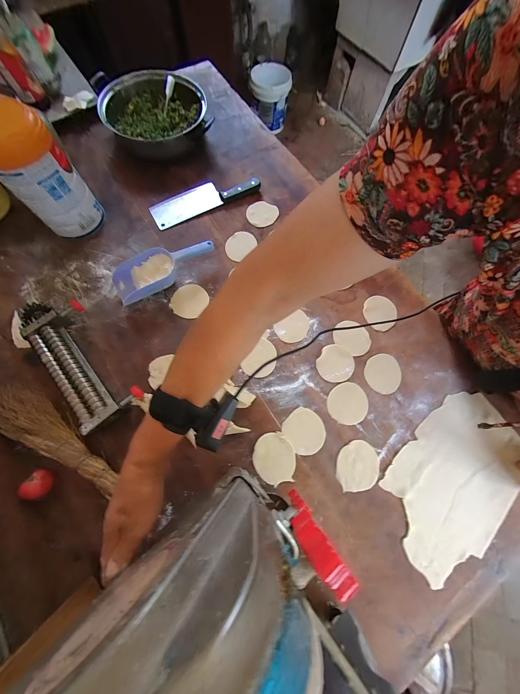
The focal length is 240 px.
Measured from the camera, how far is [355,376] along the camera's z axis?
1.633 ft

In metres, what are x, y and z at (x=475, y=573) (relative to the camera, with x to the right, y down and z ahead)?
(0.370, 0.389, 0.405)

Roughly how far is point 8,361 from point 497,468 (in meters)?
0.990

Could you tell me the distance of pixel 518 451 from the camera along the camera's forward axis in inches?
18.26

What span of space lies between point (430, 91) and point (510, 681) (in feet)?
5.685

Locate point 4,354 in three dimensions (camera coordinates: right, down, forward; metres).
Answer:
(-0.520, 0.015, 0.481)

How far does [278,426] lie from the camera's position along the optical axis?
0.459m

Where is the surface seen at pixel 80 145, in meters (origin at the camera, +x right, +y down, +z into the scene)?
(-0.476, -0.535, 0.626)

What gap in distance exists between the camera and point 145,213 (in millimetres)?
591

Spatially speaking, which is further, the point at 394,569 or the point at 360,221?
the point at 394,569

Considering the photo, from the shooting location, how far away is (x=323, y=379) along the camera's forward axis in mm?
492

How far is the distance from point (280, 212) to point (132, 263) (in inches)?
15.09

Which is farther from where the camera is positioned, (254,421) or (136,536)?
(254,421)

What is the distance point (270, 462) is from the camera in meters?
0.436

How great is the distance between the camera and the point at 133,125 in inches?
25.58

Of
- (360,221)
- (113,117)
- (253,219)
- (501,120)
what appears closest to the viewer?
(501,120)

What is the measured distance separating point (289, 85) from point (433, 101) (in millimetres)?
1865

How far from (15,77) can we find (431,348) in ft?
4.050

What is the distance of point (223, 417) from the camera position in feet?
0.943

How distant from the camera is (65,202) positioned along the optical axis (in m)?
0.488

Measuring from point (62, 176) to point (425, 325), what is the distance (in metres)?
0.819

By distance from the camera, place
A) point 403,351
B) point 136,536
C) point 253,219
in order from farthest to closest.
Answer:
1. point 253,219
2. point 403,351
3. point 136,536
